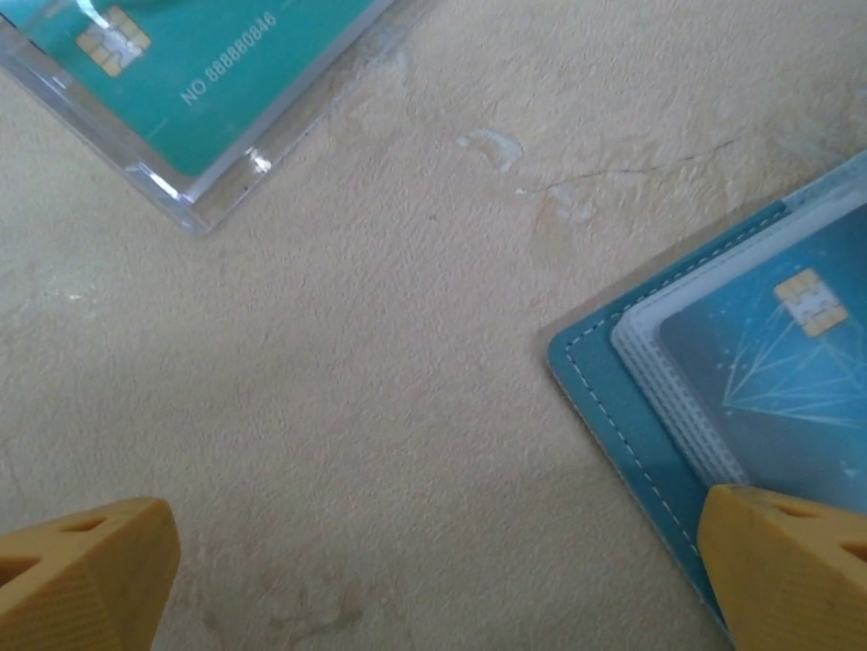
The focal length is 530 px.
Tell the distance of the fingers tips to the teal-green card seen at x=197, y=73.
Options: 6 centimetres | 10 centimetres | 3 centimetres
10 centimetres
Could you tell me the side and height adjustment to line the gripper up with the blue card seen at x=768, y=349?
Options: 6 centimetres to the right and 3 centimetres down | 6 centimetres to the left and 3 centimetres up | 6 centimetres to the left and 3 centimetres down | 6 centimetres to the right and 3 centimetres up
6 centimetres to the right and 3 centimetres up
